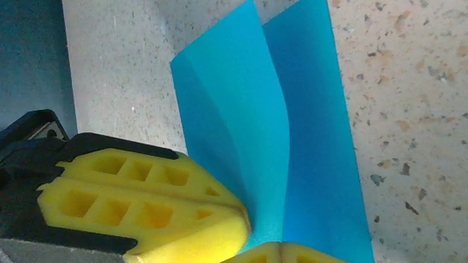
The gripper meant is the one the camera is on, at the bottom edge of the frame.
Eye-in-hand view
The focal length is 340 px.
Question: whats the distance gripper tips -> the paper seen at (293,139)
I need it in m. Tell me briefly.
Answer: 0.042 meters in a straight line.

